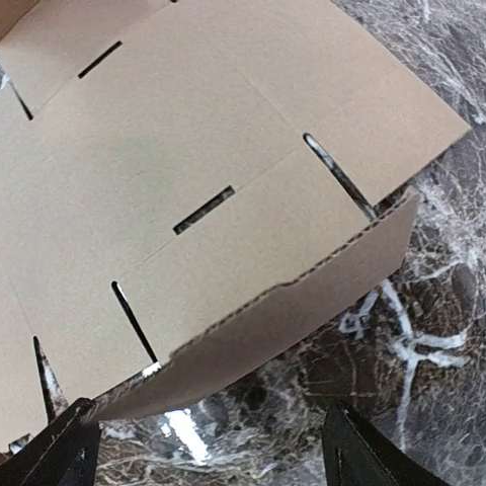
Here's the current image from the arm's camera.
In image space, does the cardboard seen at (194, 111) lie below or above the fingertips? In the camera image, the cardboard seen at (194, 111) is above the fingertips.
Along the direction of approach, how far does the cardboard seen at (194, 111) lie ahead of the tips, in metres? The axial distance from the jaws to the cardboard seen at (194, 111) is 0.096m.
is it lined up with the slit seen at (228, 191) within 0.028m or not No.
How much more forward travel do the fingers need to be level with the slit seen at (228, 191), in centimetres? Projected onto the approach axis, the distance from the fingertips to the slit seen at (228, 191) comes to 7.3cm.
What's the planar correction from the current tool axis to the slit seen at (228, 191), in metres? Aligning the claw with the slit seen at (228, 191) in the gripper's frame takes 0.006m right and 0.046m up.
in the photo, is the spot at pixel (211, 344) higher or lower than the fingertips The spot at pixel (211, 344) is higher in the photo.
